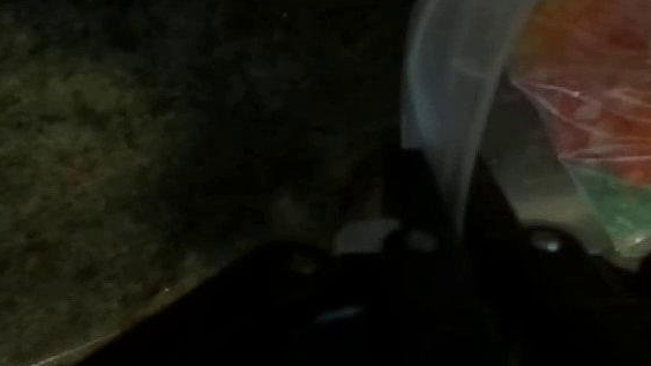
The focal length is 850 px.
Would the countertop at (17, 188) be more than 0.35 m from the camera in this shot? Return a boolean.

False

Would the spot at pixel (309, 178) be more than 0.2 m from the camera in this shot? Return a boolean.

True

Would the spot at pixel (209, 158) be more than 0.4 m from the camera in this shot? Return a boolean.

False

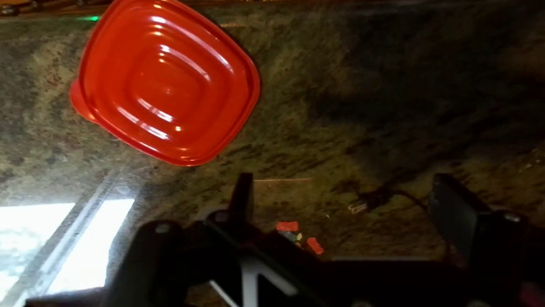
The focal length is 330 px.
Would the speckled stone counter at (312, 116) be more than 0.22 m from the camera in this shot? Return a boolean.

True

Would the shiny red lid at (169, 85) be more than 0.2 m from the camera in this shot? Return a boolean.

True

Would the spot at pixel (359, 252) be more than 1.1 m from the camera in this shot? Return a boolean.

False

